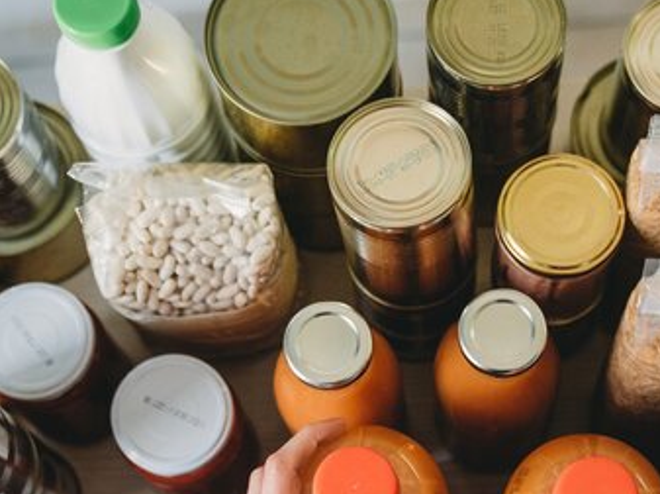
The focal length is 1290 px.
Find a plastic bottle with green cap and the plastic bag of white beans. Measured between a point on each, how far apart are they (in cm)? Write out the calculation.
Plastic bottle with green cap: pixel (132, 75), depth ≈ 65.3 cm
Plastic bag of white beans: pixel (192, 251), depth ≈ 67.9 cm
Difference in the image plane ≈ 9.0 cm
Depth difference = 67.9 − 65.3 = 2.6 cm
Total distance = √(difference in the image plane² + depth difference²) = √(9.0² + 2.6²) = 9.4 cm
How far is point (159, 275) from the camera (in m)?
0.677
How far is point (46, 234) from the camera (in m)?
0.748
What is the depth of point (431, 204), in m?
0.641
